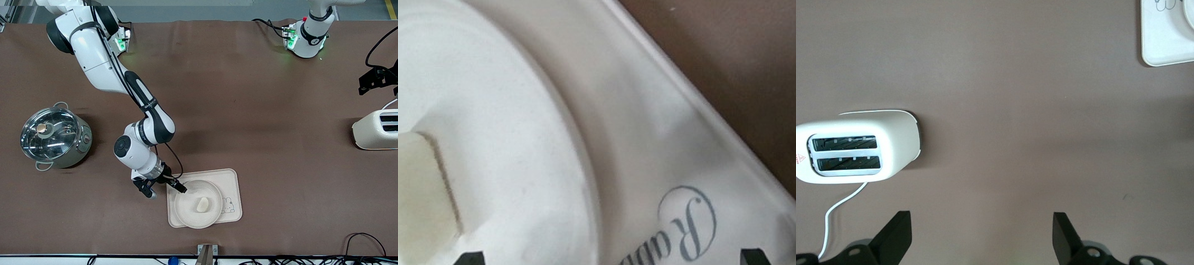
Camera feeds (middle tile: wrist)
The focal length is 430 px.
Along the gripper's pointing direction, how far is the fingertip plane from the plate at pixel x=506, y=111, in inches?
1.8 in
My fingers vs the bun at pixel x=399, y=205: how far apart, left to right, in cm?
Left 10.7 cm
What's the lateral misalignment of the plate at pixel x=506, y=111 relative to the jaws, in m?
Left 0.052 m
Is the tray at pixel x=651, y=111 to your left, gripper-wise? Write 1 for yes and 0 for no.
0
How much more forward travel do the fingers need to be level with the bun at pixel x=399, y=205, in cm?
4.8 cm
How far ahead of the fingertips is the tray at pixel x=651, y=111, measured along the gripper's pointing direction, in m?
0.012 m
